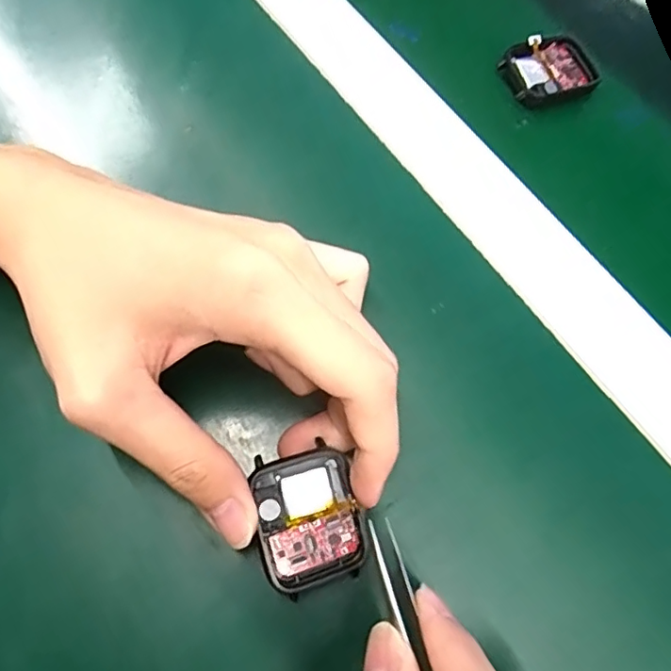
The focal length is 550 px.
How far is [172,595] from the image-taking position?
19.2 cm

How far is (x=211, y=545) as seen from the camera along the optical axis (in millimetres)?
200

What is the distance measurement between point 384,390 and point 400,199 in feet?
0.397

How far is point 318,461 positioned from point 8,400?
12.0cm

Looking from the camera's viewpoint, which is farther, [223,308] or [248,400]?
[248,400]

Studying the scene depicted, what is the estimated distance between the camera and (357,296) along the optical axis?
22.2 cm

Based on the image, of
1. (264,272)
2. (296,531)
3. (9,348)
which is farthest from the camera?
(9,348)

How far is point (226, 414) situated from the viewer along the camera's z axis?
0.237 metres

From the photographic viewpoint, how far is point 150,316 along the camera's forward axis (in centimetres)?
16.7

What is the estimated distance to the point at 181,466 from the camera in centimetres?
17.2

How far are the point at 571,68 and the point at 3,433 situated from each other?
316mm

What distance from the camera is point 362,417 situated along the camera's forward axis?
0.556 feet

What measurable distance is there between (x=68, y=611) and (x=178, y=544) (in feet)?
0.132

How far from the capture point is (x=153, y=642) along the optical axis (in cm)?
18.5

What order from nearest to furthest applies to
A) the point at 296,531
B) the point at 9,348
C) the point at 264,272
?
1. the point at 264,272
2. the point at 296,531
3. the point at 9,348

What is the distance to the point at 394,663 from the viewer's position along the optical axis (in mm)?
154

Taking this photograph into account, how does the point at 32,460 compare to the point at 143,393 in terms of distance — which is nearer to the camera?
the point at 143,393

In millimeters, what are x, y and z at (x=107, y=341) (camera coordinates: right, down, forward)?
(-69, 2, 167)

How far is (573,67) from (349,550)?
266 mm

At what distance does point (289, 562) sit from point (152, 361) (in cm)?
8.3

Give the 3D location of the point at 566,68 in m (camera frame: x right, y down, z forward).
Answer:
(0.122, -0.141, 0.290)

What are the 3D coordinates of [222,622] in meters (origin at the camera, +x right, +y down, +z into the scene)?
(-0.039, 0.099, 0.191)

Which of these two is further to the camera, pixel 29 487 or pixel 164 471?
pixel 29 487
